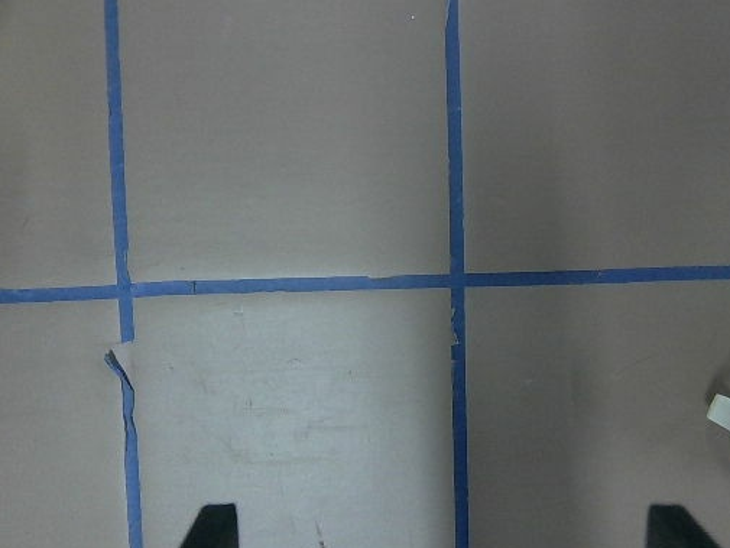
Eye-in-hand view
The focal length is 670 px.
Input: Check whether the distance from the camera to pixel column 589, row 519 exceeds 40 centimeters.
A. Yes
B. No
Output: A
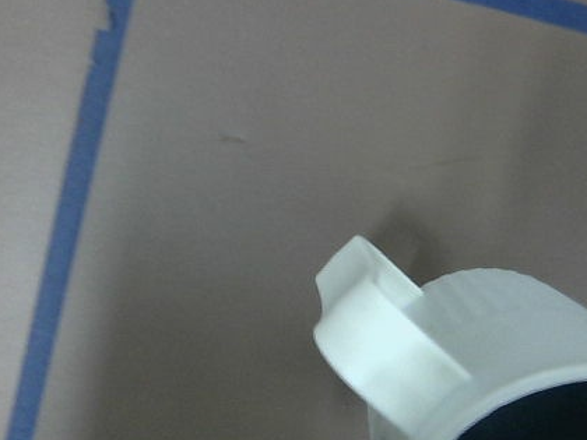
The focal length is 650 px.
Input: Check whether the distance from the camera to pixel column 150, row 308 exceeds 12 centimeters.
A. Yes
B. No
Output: A
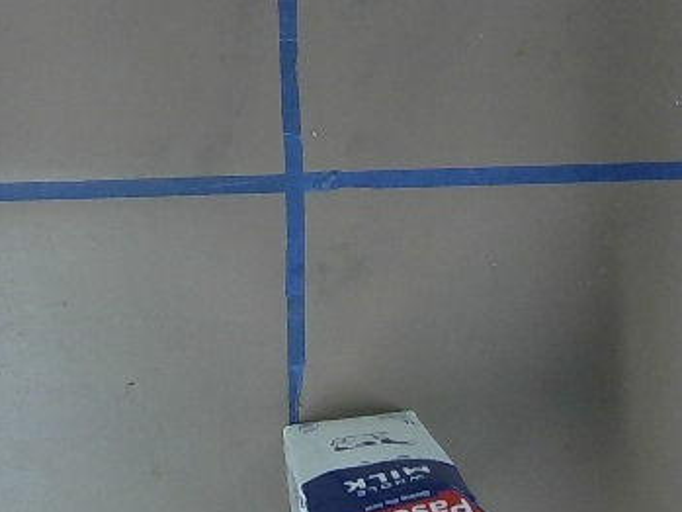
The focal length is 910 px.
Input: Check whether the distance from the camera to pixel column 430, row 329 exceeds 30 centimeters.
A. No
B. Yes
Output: B
